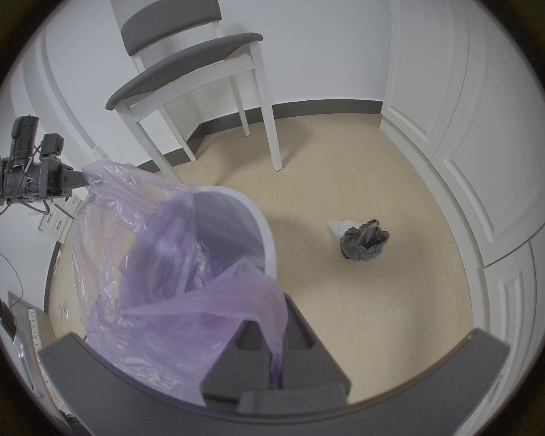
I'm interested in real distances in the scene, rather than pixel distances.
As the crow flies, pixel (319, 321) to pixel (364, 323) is 10.9 centimetres.
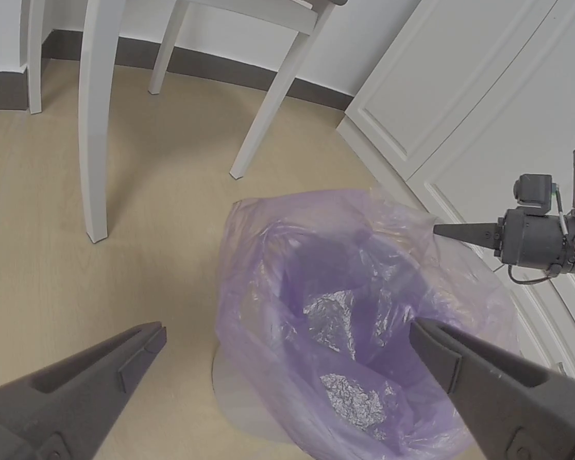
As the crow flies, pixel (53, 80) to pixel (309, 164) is 77.7 centimetres.
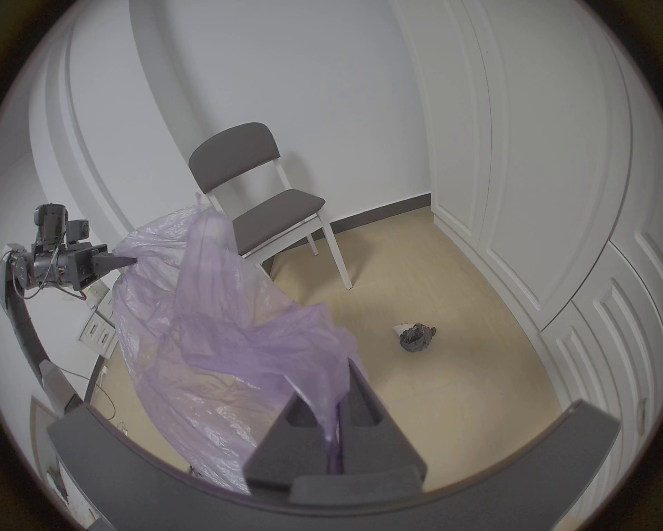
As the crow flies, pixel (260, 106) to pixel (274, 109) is 7.7 centimetres.
